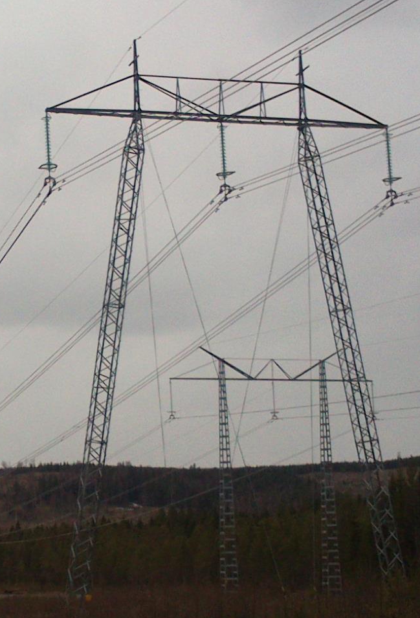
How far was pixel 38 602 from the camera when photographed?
44.3 metres

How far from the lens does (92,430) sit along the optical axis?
109ft

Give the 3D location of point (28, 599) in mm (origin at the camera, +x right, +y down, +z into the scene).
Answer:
(-9060, 14530, 50308)

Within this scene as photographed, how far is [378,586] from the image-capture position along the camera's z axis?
27510mm

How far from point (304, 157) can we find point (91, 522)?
14.6 m

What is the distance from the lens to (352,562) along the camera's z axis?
7228cm

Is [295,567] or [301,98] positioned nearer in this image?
[301,98]

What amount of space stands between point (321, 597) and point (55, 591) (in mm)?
47229

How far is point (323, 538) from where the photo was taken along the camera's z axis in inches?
2668

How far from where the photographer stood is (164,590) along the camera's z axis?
37918 millimetres

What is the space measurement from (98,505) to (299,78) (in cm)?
1580

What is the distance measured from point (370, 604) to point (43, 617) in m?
11.2

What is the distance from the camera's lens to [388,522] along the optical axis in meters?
39.5

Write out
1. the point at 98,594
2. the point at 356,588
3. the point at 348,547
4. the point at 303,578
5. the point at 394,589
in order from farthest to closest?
the point at 348,547 > the point at 303,578 > the point at 98,594 > the point at 356,588 > the point at 394,589

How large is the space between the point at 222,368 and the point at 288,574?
84.5ft

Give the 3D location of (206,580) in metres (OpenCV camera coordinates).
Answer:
(-0.18, 15.26, 56.35)

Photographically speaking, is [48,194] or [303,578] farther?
[303,578]

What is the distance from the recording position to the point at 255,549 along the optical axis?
260 feet

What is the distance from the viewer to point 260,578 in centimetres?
5564

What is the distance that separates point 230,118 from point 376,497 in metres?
15.5

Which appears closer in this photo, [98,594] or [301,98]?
[301,98]

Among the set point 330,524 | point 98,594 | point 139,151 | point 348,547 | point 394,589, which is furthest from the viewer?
point 348,547

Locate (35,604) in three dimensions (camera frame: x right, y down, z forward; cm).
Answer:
(-725, 1233, 4192)
